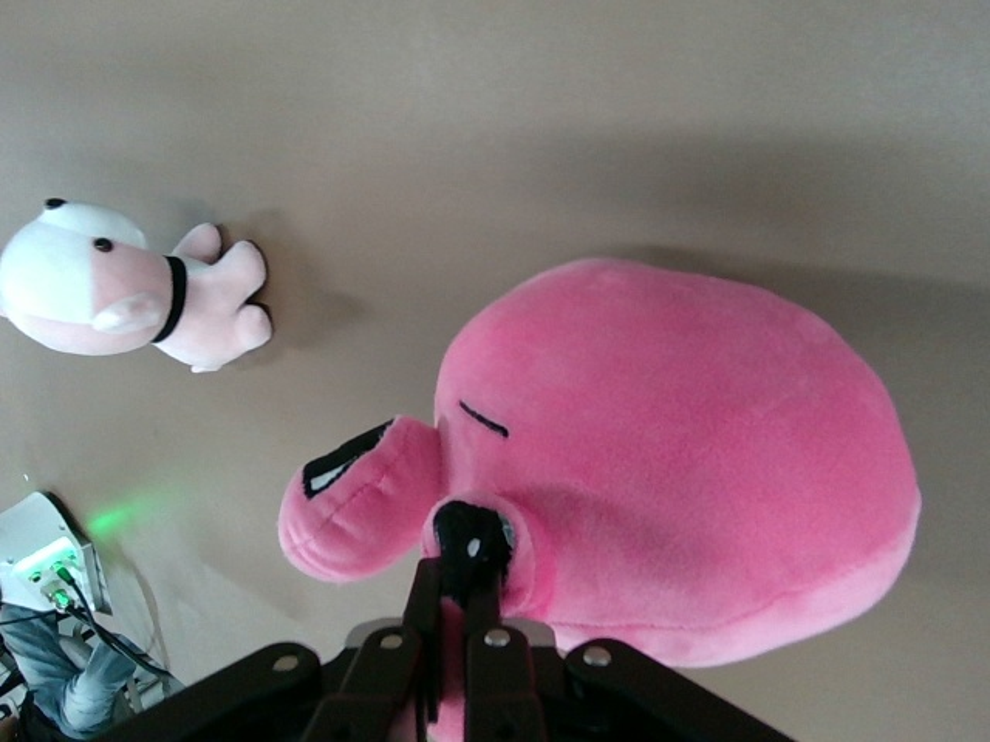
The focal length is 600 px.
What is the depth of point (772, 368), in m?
0.18
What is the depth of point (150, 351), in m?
0.68
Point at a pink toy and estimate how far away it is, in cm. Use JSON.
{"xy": [689, 456], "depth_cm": 16.9}
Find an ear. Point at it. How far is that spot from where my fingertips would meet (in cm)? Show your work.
Where the fingertips would meet: at (459, 591), depth ≈ 16.4 cm
Ear: at (143, 309), depth ≈ 42.4 cm
Forward = object depth - fingertip depth = 42.4 - 16.4 = 26.0 cm
Right of the fingertips ≈ -24.3 cm
Down from the fingertips ≈ -10.5 cm
Distance = √(forward² + right² + down²) = √(26.0² + (-24.3)² + (-10.5)²) = 37.1 cm
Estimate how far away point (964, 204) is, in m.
0.26
